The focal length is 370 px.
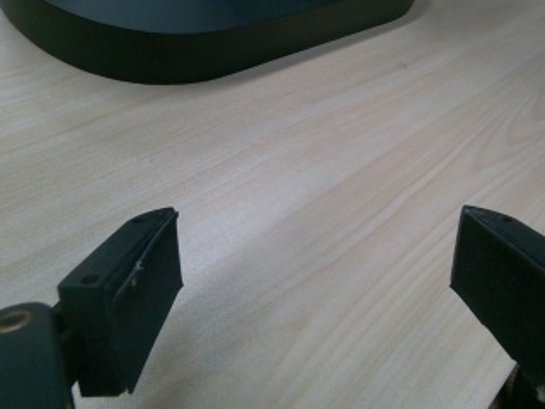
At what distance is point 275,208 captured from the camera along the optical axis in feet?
0.53

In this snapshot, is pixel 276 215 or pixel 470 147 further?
pixel 470 147

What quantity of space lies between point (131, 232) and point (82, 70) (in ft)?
0.42

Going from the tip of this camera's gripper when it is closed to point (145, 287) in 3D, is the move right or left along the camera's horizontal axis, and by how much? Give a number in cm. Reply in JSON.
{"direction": "left", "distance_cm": 3.9}

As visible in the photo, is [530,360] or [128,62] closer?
[530,360]

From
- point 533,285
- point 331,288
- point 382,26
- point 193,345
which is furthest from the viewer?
point 382,26

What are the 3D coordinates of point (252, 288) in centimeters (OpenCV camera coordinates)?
(-0.7, 3.3, 14.3)

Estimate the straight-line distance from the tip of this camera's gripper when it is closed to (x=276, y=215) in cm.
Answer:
4.9

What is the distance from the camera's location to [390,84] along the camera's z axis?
0.23 meters

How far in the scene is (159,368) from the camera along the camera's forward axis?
122 millimetres

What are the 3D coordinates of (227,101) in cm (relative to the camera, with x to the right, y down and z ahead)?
(-2.2, -5.2, 18.6)

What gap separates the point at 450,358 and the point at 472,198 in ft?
0.29

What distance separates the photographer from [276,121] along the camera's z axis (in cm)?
18.7

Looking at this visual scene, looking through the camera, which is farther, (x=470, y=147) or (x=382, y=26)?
(x=382, y=26)

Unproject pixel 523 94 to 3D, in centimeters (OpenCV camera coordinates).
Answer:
(17.9, -7.8, 25.7)

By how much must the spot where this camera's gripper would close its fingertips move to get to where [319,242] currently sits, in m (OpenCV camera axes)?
(0.008, 0.009, 0.046)

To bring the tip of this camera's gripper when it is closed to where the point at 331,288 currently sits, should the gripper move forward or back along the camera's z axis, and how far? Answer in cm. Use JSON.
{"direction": "forward", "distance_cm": 3.7}

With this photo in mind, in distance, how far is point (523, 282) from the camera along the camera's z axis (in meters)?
0.07

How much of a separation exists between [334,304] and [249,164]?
0.07m

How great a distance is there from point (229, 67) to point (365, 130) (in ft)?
0.26

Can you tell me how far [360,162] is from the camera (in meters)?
0.19

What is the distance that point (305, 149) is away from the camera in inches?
7.19

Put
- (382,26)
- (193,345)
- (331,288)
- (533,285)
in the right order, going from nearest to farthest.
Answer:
(533,285) < (193,345) < (331,288) < (382,26)

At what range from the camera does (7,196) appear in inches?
5.42

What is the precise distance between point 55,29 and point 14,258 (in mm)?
98

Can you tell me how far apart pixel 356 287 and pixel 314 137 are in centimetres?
7.8

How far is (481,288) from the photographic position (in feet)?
0.27
